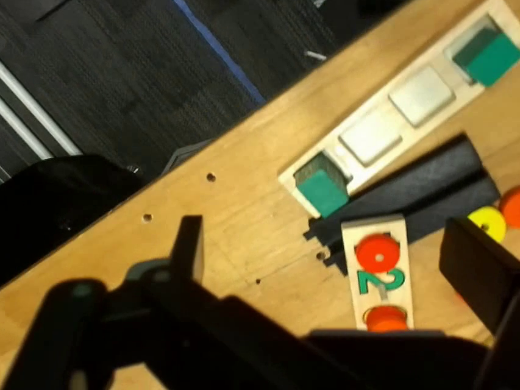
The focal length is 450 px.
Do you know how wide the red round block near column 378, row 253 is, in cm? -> 3.7 cm
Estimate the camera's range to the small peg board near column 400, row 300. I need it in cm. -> 41.6 cm
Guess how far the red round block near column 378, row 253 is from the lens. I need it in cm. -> 38.4 cm
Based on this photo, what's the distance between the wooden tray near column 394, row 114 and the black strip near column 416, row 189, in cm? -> 7.0 cm
